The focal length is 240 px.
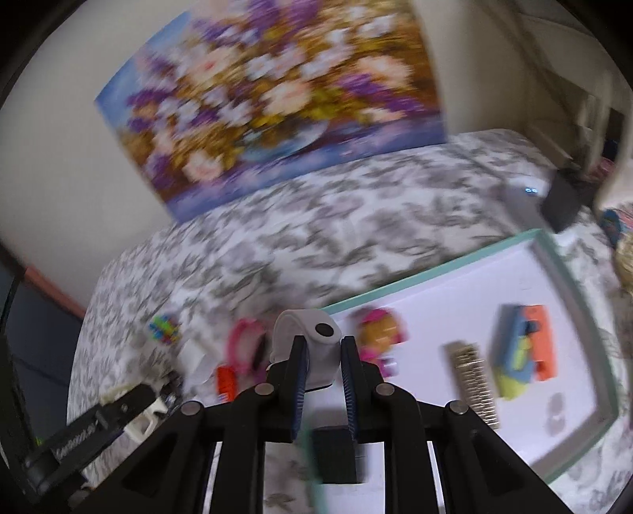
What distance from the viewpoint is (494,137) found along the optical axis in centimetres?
31.4

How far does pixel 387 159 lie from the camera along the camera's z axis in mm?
359

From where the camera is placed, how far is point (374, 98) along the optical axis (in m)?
0.296

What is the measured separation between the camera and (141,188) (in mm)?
453

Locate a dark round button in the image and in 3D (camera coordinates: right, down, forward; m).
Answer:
(324, 330), at (0.002, 0.027, 0.127)

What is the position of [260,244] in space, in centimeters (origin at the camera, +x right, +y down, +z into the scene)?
(-8.5, -4.8, 33.2)

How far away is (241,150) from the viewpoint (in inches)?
14.62

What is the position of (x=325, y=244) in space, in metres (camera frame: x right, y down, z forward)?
(0.006, -0.042, 0.304)

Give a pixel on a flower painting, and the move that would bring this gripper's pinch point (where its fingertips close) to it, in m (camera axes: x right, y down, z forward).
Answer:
(276, 106), offset (-0.071, -0.310, 0.183)

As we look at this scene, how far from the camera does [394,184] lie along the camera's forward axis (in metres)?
0.322

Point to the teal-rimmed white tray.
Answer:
[570,276]

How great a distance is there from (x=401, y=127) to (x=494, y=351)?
35.3 cm

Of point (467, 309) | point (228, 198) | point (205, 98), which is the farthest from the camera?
point (228, 198)

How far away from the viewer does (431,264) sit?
0.796 feet

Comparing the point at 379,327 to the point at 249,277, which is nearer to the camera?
the point at 379,327

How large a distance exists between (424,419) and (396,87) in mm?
411

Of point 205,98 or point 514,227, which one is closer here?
point 514,227

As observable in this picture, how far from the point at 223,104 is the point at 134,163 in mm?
253

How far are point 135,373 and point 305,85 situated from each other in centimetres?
54.7

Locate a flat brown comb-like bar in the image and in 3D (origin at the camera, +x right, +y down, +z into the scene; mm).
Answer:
[474,383], at (132, 90, 163)

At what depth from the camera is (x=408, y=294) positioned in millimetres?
228
